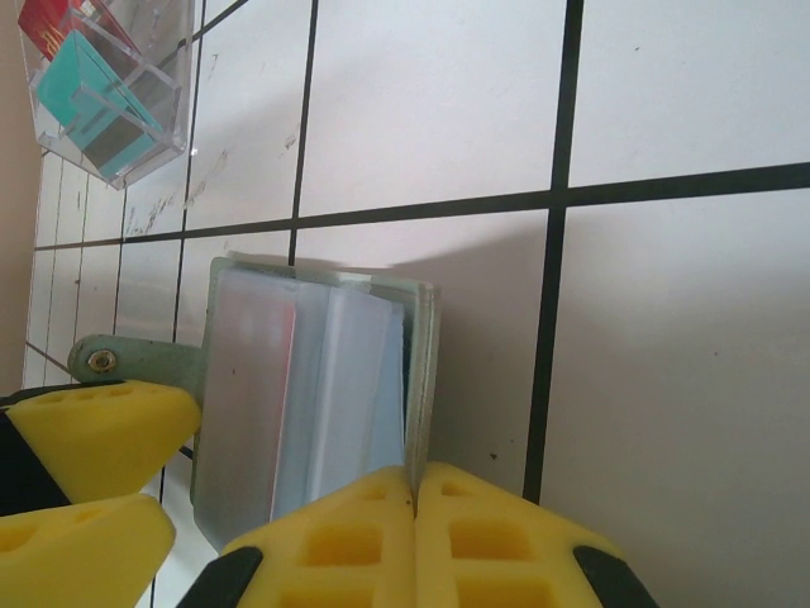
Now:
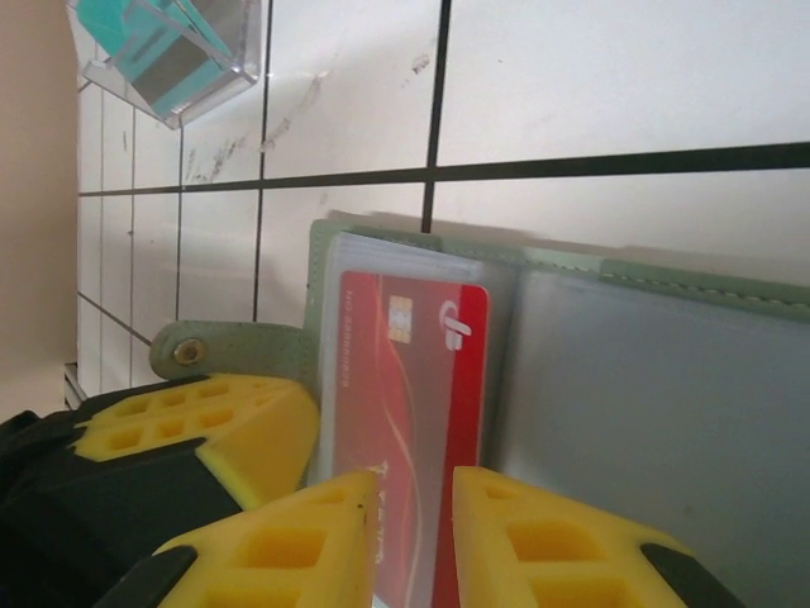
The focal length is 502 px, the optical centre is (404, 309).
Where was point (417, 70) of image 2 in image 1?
[288, 146]
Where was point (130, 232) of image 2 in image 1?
[77, 281]
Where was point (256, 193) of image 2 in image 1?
[179, 242]
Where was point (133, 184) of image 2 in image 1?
[83, 238]
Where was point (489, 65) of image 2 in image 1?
[329, 144]
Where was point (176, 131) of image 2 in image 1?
[121, 191]
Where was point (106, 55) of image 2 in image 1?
[61, 127]
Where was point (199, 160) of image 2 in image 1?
[137, 215]
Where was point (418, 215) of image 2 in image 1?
[286, 254]
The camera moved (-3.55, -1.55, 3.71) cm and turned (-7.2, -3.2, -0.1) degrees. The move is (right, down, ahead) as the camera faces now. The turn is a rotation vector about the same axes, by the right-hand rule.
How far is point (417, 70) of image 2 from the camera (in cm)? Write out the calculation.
Same point in image 1: (288, 146)
Lens distortion: small
Without the rotation = (288, 146) rotated by (7.2, 3.2, 0.1) degrees = (312, 75)
Disparity in x = 312 − 417 = -105 px
Pixels from centre = 312 − 404 = -92 px
Depth = (focal length × move right − pixels from centre × move ahead) / disparity = (502 × (-3.55) − (-92) × 3.71) / (-105) = (-1782.1 − (-341.32)) / (-105) = -1440.78 / (-105) = 13.7 cm
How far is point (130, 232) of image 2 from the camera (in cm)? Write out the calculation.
Same point in image 1: (77, 281)
Lens distortion: small
Without the rotation = (77, 281) rotated by (7.2, 3.2, 0.1) degrees = (111, 218)
Disparity in x = 111 − 130 = -19 px
Pixels from centre = 111 − 404 = -293 px
Depth = (focal length × move right − pixels from centre × move ahead) / disparity = (502 × (-3.55) − (-293) × 3.71) / (-19) = (-1782.1 − (-1087.03)) / (-19) = -695.07 / (-19) = 36.6 cm
